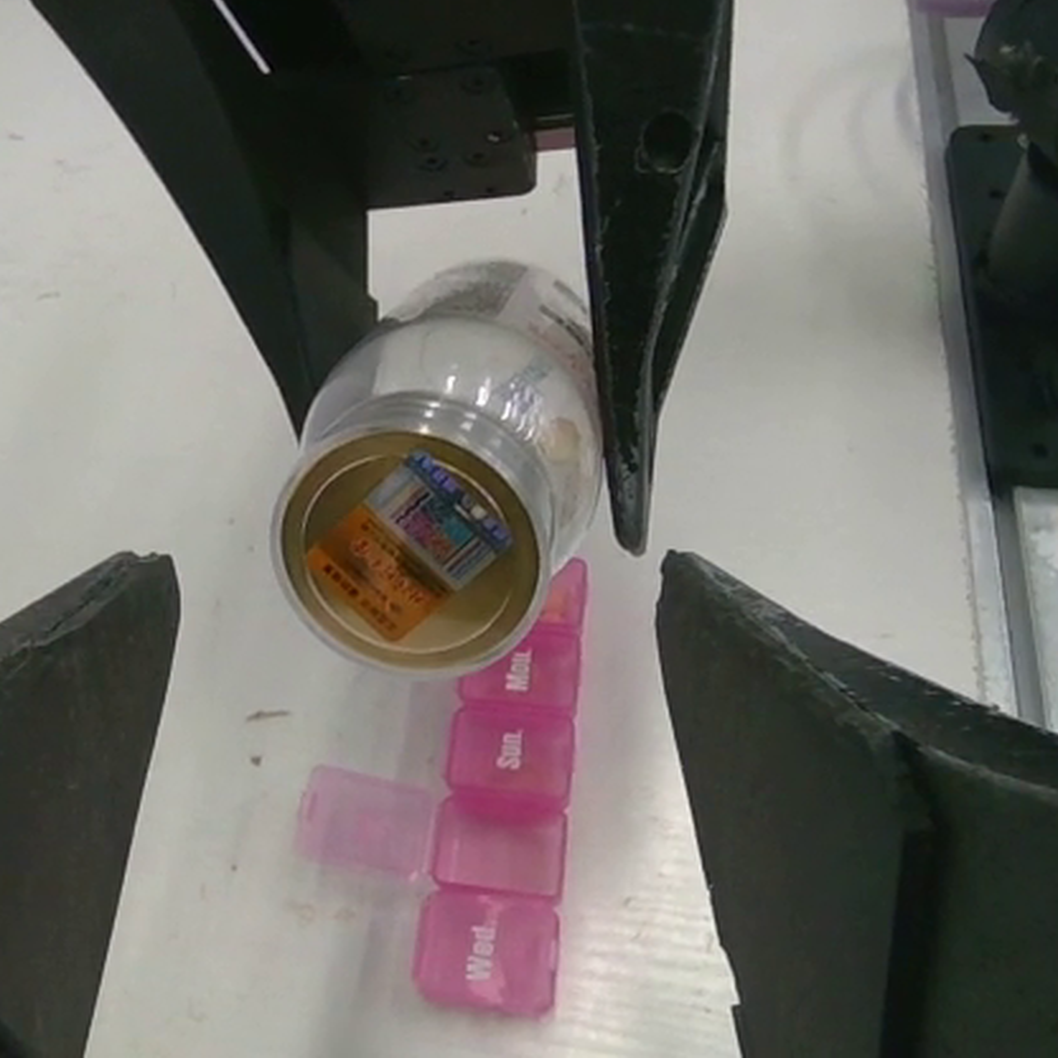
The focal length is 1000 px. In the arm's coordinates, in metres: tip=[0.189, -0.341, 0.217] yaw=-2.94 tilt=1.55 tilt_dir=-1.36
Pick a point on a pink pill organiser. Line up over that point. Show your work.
Pink pill organiser: pixel (492, 843)
Where the gripper would land: (411, 578)
Gap right in the image ≈ -0.006 m (measured parallel to the ground, though from here the point appears right of the landing spot)
Gap up in the image ≈ 0.015 m (measured parallel to the ground, though from here the point appears below the landing spot)
Image right, in the arm's axes = (cos(yaw), sin(yaw)) = (cos(-2.94), sin(-2.94)) = (-0.980, -0.200)
Image up, in the arm's axes = (-sin(yaw), cos(yaw)) = (0.200, -0.980)
Move = gap right × image right + gap up × image up = -0.006 × (-0.980, -0.200) + 0.015 × (0.200, -0.980) = (0.009, -0.013) m
Goal = tip + move = (0.189, -0.341) + (0.009, -0.013) = (0.198, -0.354) m
Distance to move = √(0.009² + (-0.013)²) = 0.016 m
Lined up before moving (within 0.02 m)? 0.016 < 0.02, so yes
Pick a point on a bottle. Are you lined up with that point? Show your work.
Bottle: pixel (436, 504)
Where the gripper would land: (411, 578)
Gap right in the image ≈ 0.006 m
Gap up in the image ≈ 0.000 m
Image right, in the arm's axes = (cos(yaw), sin(yaw)) = (cos(-2.94), sin(-2.94)) = (-0.980, -0.200)
Image up, in the arm's axes = (-sin(yaw), cos(yaw)) = (0.200, -0.980)
Move = gap right × image right + gap up × image up = 0.006 × (-0.980, -0.200) + 0.000 × (0.200, -0.980) = (-0.006, -0.001) m
Goal = tip + move = (0.189, -0.341) + (-0.006, -0.001) = (0.183, -0.342) m
Distance to move = √((-0.006)² + (-0.001)²) = 0.006 m
Lined up (within 0.02 m)? 0.006 < 0.02, so yes
